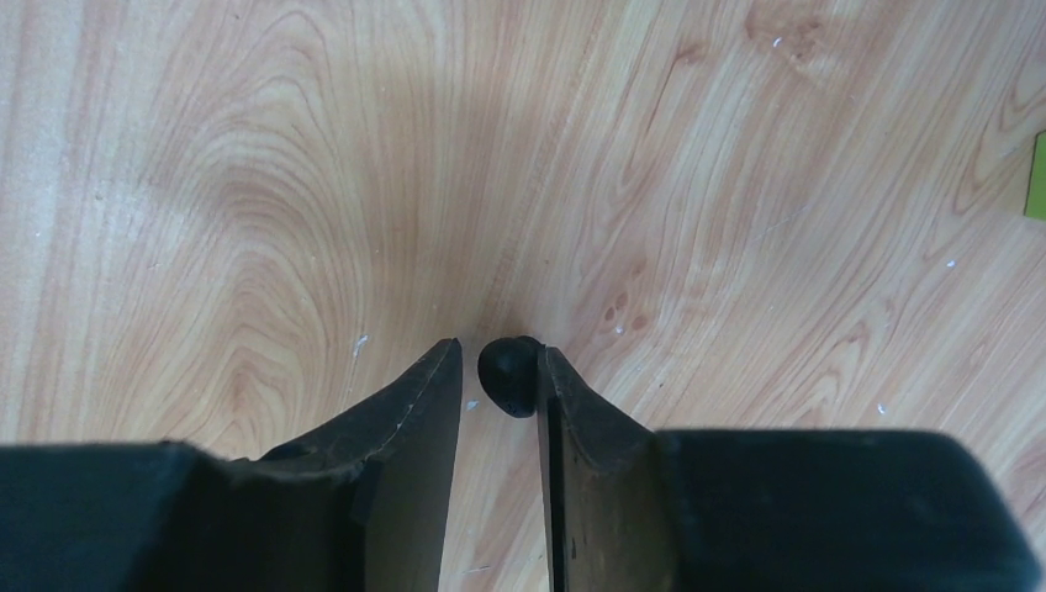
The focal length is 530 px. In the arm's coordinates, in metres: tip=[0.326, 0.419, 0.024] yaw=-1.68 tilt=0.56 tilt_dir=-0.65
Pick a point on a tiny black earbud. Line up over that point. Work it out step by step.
Tiny black earbud: at (506, 369)
Spot straight below the gripper: (494, 353)
Error right in the image ≈ 0.003 m
Error up in the image ≈ -0.005 m
Image right, in the arm's axes = (cos(yaw), sin(yaw)) = (cos(-1.68), sin(-1.68)) = (-0.109, -0.994)
Image up, in the arm's axes = (-sin(yaw), cos(yaw)) = (0.994, -0.109)
Move = error right × image right + error up × image up = 0.003 × (-0.109, -0.994) + (-0.005) × (0.994, -0.109) = (-0.005, -0.002) m
Target = tip + move = (0.326, 0.419) + (-0.005, -0.002) = (0.321, 0.417) m
Length of the move = √((-0.005)² + (-0.002)²) = 0.005 m
Already lined up (within 0.02 m)? 0.005 < 0.02, so yes
